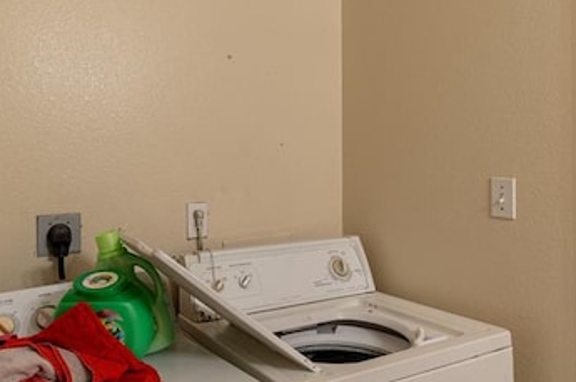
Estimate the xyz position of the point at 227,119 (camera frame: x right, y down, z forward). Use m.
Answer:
(-0.23, -0.27, 1.89)

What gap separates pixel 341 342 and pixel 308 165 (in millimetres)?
747

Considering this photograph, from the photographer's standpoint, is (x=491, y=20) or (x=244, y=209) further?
(x=244, y=209)

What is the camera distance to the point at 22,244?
5.00 ft

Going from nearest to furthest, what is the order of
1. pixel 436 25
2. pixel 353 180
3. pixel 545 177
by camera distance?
pixel 545 177 < pixel 436 25 < pixel 353 180

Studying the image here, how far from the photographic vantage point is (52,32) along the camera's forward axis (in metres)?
1.54

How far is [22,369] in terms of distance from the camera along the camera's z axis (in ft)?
3.32

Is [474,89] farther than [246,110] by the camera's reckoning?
No

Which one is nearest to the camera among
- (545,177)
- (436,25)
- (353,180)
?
(545,177)

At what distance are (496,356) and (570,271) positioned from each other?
0.31 m

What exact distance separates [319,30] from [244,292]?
1151mm

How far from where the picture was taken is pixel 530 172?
1.48 metres

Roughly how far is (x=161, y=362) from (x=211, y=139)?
0.85 metres

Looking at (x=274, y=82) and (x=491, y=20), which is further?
(x=274, y=82)

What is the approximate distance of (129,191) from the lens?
5.55 feet

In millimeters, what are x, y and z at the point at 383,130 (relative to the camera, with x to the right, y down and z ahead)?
(372, -238, 1974)

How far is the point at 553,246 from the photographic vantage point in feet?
4.70

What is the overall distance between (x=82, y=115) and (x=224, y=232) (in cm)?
65

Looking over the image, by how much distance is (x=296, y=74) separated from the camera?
2.06 metres

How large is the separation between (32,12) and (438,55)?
1328mm

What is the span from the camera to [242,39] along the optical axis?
192cm

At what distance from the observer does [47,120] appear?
1549 mm

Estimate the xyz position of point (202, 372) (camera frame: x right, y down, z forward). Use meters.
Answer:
(-0.21, 0.44, 1.21)
